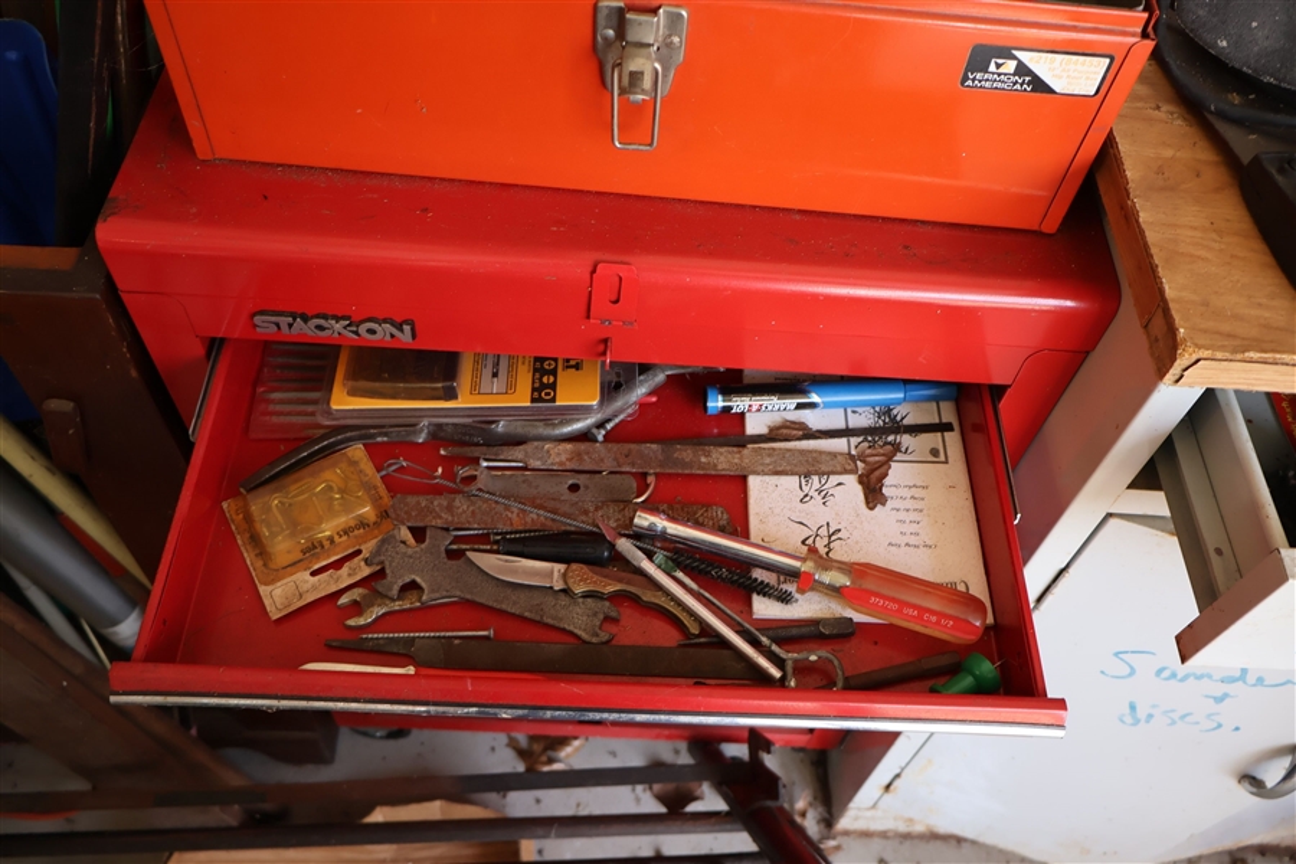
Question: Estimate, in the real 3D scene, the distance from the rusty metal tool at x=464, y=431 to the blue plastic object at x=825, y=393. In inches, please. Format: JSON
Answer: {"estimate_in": 8.2}

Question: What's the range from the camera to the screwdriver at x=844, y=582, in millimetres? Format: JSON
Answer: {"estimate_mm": 686}

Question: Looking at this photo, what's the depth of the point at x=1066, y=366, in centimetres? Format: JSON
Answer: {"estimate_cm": 70.5}

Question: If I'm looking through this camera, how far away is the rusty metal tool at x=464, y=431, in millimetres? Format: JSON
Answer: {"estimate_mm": 749}

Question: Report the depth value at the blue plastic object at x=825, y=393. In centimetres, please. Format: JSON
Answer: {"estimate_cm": 76.2}

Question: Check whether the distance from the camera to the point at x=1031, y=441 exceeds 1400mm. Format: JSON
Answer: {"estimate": false}

